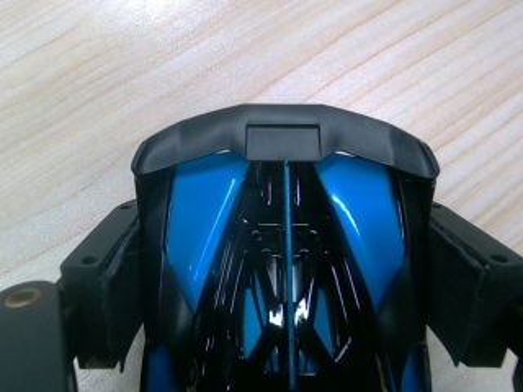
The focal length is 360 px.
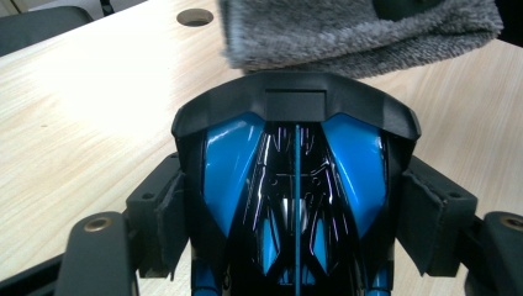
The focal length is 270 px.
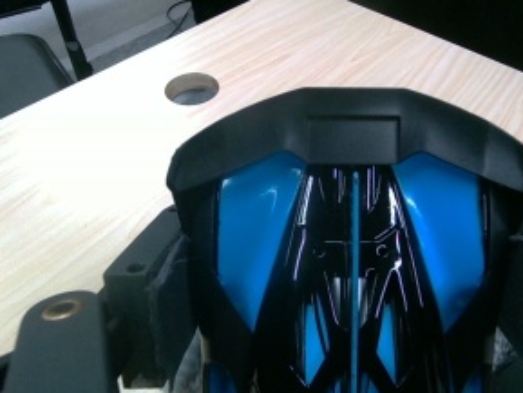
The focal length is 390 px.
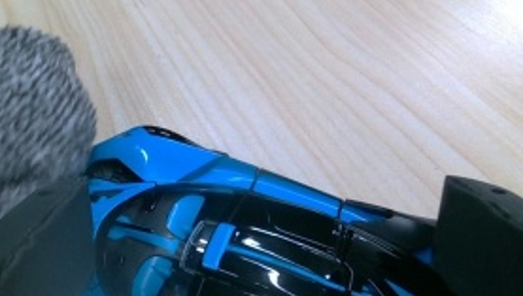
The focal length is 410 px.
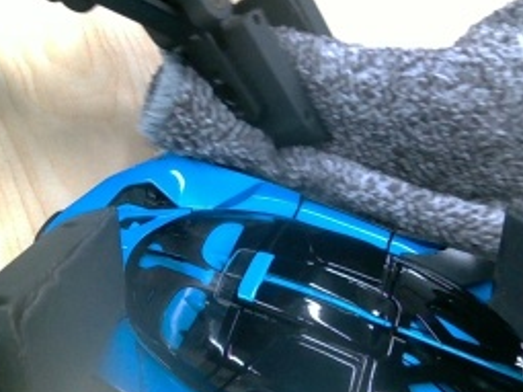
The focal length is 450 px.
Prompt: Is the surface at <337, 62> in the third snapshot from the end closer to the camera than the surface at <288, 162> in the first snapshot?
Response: No

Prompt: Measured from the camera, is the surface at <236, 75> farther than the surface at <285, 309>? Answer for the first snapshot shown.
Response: Yes

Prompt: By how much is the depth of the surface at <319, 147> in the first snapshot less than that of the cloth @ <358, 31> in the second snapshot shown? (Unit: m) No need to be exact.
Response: 0.07 m

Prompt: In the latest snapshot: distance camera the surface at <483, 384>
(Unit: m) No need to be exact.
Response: ~0.08 m

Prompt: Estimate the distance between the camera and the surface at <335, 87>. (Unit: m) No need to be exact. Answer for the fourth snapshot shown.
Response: ~0.17 m

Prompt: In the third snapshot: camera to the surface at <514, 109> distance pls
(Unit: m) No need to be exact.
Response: ~0.35 m

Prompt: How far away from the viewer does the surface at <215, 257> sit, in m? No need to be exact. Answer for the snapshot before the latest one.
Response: ~0.09 m

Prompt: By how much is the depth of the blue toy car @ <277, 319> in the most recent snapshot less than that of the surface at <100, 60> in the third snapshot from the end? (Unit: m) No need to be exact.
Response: 1.53 m

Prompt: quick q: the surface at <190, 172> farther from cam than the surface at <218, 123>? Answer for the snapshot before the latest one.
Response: No

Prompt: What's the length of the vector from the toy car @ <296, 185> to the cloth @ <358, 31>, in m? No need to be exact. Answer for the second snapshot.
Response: ~0.11 m

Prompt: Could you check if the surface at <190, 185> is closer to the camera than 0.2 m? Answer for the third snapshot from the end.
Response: Yes

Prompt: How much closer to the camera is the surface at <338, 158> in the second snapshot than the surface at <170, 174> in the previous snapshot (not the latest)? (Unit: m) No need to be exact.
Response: 0.04 m

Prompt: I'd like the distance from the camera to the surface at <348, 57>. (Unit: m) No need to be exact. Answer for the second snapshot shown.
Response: ~0.15 m

